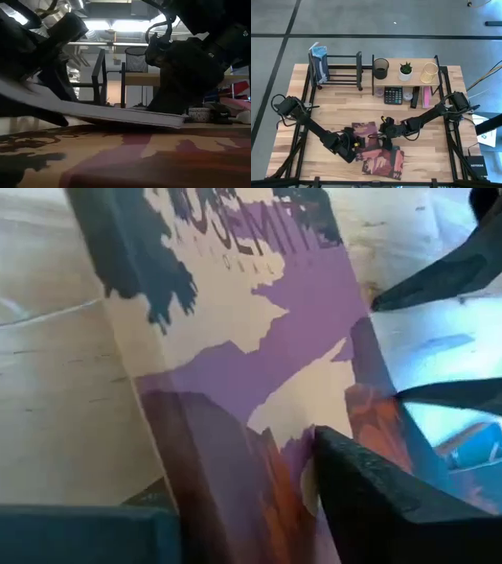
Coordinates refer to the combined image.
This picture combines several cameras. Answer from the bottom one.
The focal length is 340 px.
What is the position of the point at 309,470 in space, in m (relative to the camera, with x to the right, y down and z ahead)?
(0.017, 0.027, 0.097)

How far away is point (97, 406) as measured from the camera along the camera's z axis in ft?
0.341

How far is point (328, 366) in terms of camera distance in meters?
0.124

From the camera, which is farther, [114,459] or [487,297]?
[487,297]

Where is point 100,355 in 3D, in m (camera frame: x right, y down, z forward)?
(-0.048, -0.007, 0.106)

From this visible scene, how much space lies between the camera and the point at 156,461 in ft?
0.373

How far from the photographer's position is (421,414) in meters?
0.206

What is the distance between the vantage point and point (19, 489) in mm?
89

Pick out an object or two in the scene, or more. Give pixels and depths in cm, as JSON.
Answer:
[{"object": "cover", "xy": [299, 361], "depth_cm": 10.8}]

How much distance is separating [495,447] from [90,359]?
242mm

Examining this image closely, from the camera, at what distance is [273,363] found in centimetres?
9.4

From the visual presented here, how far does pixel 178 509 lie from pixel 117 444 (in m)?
0.059

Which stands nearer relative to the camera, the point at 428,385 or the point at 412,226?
the point at 428,385

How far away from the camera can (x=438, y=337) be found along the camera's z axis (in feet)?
0.783

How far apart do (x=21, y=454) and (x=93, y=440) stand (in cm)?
1.9

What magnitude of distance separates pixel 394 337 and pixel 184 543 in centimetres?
19.1

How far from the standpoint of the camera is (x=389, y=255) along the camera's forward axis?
21.9cm

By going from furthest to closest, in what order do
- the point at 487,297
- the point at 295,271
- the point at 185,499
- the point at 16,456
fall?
the point at 487,297 > the point at 295,271 > the point at 16,456 > the point at 185,499
